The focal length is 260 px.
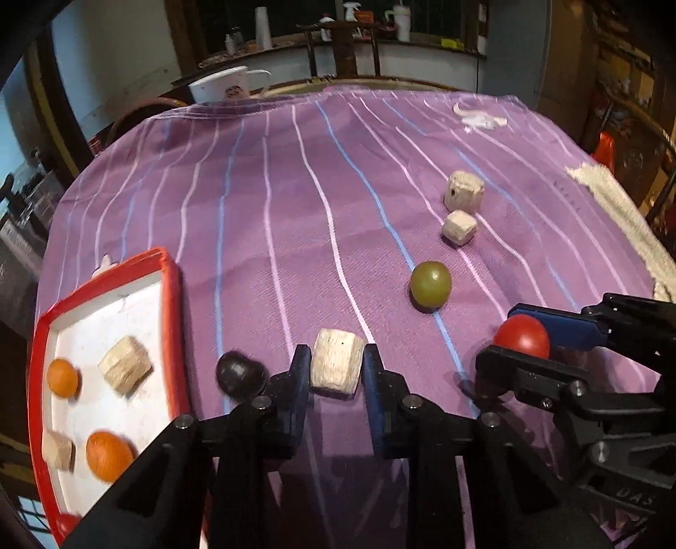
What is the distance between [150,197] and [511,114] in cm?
62.8

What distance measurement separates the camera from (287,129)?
1.009 feet

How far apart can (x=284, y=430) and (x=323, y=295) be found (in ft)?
0.320

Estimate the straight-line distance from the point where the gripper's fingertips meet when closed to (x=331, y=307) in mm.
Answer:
32

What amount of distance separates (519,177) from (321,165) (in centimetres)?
22.5

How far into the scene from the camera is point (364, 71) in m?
1.091

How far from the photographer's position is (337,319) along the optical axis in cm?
15.0

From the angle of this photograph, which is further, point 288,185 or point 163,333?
point 288,185

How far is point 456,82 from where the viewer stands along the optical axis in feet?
3.853

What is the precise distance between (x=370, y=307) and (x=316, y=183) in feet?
0.423

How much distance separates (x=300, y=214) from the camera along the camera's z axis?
0.198 m

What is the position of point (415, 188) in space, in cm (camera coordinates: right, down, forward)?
(7.0, -8.5, 21.2)

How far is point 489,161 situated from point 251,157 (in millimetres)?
285

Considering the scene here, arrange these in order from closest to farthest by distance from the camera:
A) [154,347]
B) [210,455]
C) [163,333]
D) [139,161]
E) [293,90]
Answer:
1. [210,455]
2. [163,333]
3. [154,347]
4. [139,161]
5. [293,90]

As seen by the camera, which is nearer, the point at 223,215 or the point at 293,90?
the point at 223,215

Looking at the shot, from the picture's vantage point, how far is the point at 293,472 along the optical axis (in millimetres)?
102

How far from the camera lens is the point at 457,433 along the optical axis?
6.5cm

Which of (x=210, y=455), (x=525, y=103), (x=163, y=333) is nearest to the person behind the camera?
(x=210, y=455)

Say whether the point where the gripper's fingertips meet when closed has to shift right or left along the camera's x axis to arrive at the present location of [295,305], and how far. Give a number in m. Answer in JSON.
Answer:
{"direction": "left", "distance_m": 0.025}

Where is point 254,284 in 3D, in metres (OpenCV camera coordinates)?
(-0.054, 0.000, 0.165)

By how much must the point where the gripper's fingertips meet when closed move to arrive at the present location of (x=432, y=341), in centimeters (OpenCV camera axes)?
(5.5, -0.2, 0.8)

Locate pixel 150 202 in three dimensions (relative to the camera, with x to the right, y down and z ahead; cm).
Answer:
(-20.2, -8.8, 21.9)

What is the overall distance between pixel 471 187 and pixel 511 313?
113 mm

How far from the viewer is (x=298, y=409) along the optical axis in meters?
0.081

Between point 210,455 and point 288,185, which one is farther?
point 288,185

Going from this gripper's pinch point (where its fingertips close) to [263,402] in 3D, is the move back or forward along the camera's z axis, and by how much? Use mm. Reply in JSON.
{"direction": "back", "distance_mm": 53}

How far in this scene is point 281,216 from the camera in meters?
0.197
